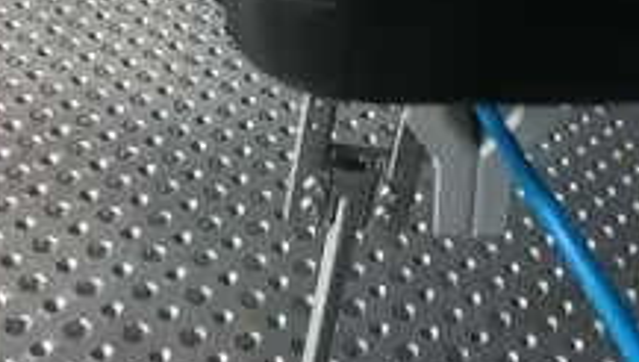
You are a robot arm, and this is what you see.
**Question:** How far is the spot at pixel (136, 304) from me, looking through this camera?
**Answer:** 13.5 in.

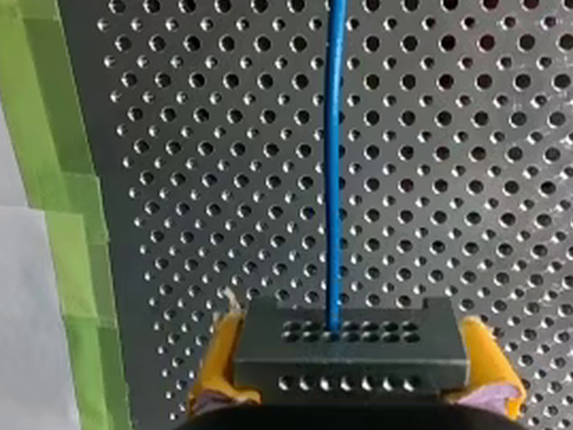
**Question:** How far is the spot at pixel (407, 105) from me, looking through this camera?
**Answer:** 14.0 in.

